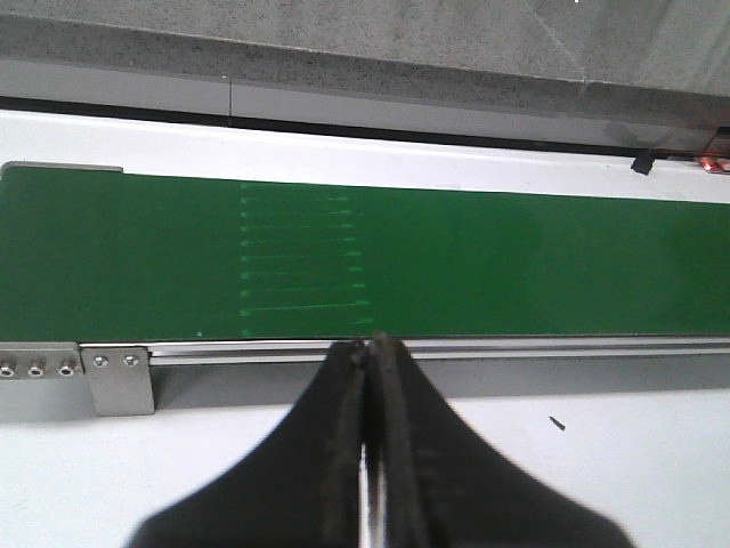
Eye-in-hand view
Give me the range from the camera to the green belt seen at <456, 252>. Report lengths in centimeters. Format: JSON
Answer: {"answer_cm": 40.8}
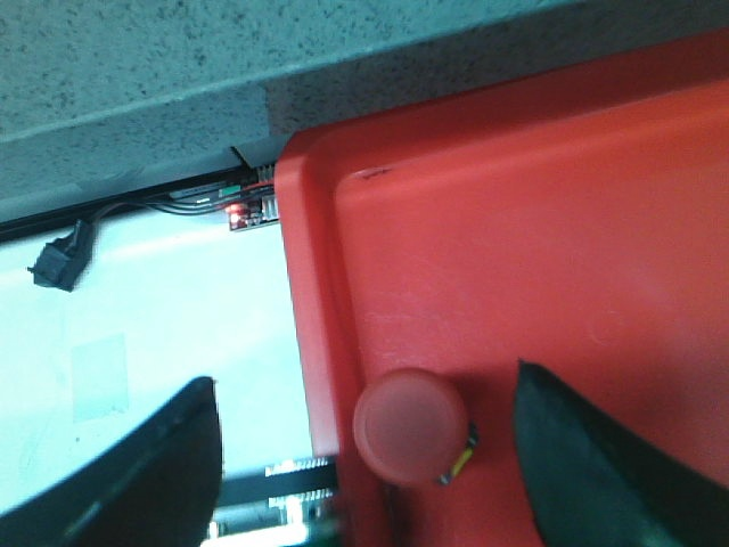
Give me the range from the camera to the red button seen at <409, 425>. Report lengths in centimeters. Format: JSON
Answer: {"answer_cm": 18.2}
